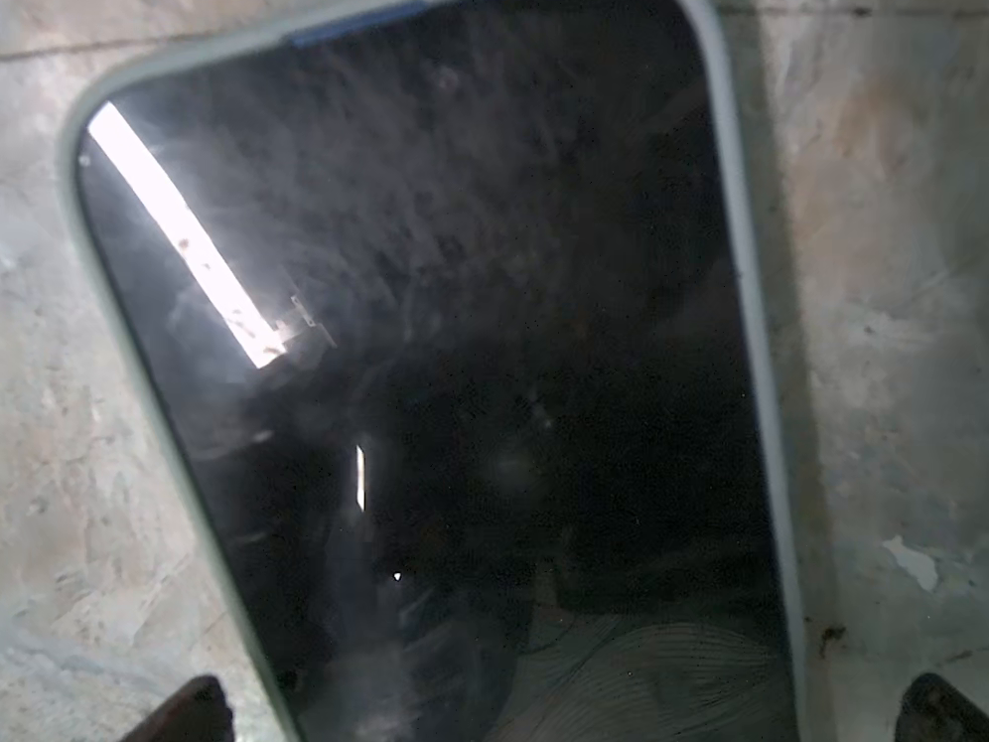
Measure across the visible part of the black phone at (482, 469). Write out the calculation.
True size ≈ 7.2 cm
Endpoints: (201, 509), (776, 428)
Apparent size = √((776 − 201)² + (509 − 428)²) = 581 px
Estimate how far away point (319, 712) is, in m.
0.094
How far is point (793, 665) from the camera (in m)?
0.093
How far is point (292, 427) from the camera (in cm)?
8.1
